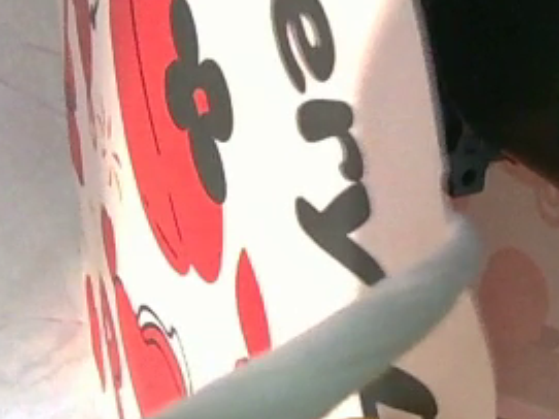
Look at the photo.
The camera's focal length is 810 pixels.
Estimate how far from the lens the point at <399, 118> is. about 7.9 centimetres
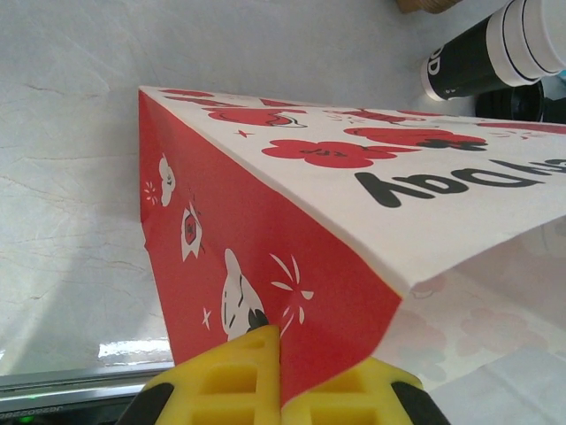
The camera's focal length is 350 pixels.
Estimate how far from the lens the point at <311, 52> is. about 36.9 centimetres
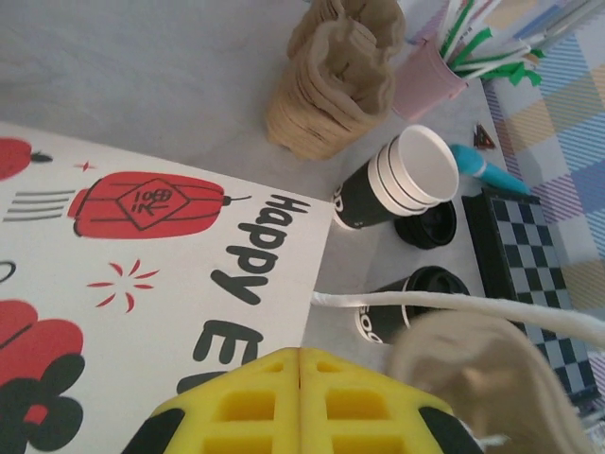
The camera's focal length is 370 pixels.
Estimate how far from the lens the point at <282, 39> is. about 55.0 centimetres
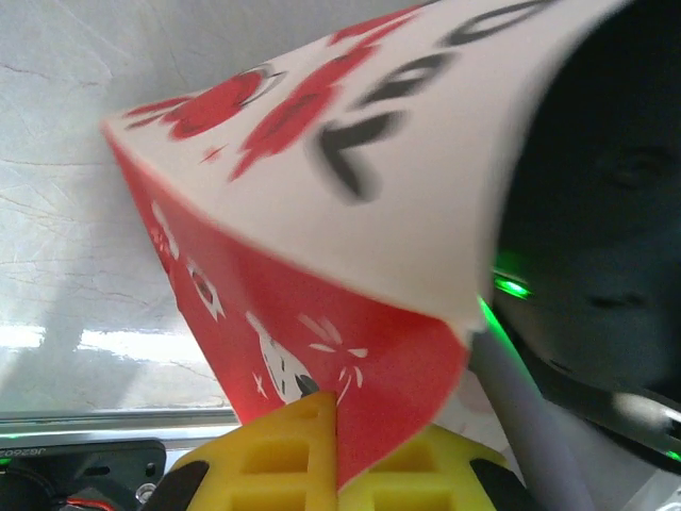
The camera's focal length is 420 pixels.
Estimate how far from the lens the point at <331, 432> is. about 7.1 centimetres
